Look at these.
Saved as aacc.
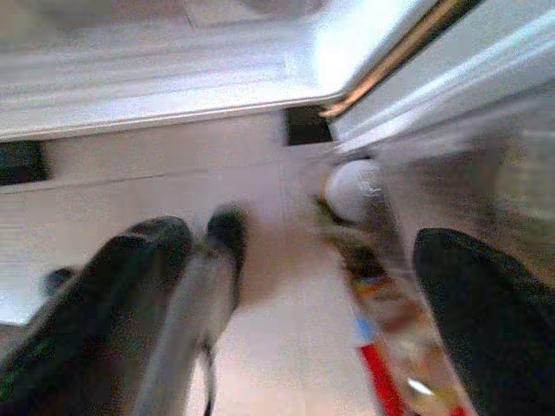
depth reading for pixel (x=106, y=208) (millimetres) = 638
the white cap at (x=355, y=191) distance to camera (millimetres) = 430
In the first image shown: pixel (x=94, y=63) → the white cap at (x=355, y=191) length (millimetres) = 430
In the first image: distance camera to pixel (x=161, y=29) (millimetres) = 513
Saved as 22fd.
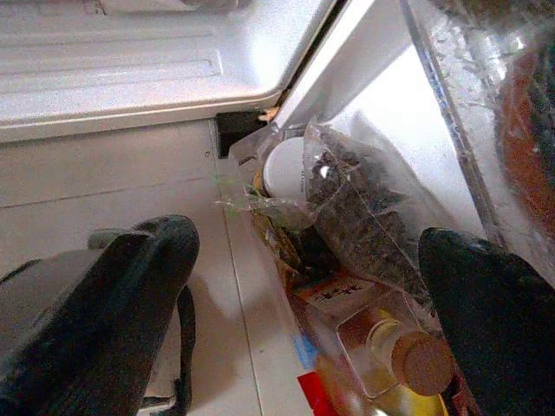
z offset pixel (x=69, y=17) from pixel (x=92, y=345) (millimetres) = 368
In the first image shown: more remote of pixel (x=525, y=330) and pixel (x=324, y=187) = pixel (x=324, y=187)
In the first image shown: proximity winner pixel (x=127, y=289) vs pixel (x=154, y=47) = pixel (x=127, y=289)
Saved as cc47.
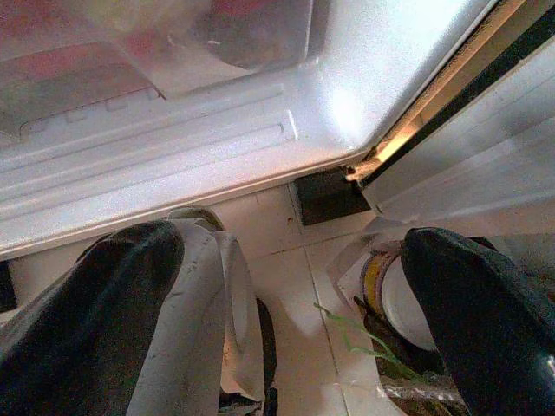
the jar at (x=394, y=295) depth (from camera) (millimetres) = 268
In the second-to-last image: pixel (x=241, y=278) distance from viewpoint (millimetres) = 545
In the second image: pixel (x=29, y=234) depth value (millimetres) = 483
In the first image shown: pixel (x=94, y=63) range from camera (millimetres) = 523
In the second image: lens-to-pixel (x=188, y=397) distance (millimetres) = 503
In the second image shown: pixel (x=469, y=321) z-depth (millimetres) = 81
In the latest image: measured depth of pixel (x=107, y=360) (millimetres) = 62
